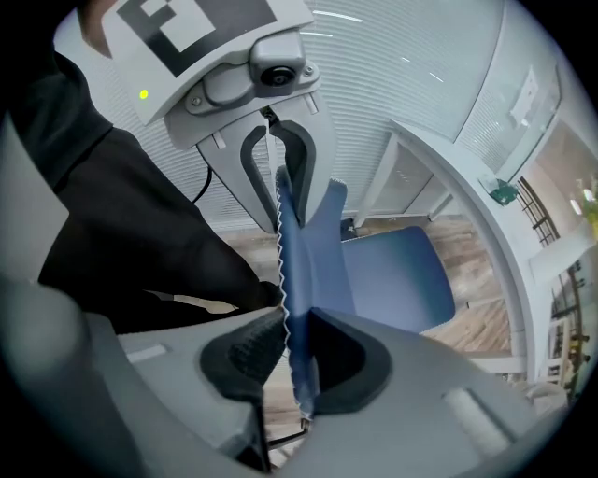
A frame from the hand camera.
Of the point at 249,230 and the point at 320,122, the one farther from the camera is the point at 249,230.
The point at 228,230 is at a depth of 104.3 cm.
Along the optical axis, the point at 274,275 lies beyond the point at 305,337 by 78.7 cm.
